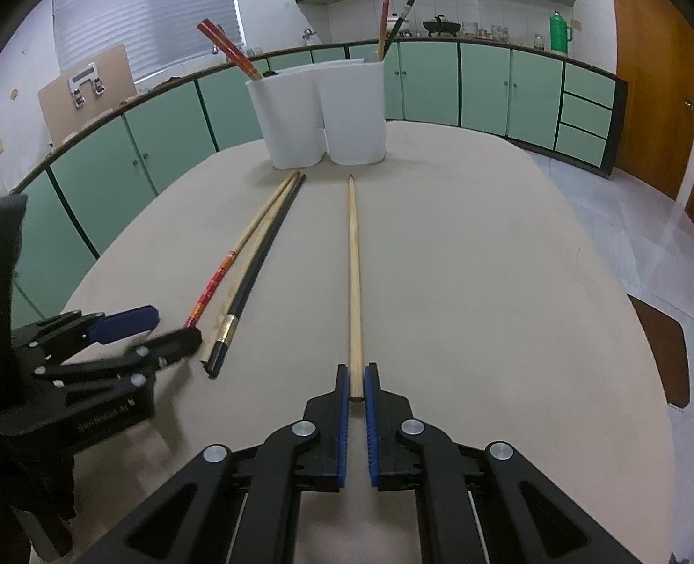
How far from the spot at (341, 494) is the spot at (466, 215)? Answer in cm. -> 21 cm
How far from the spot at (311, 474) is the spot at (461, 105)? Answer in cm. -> 227 cm
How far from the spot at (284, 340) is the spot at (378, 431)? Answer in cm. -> 9 cm
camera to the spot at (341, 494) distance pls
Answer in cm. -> 9 cm
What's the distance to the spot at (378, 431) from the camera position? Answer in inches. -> 3 in
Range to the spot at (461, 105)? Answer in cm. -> 169 cm
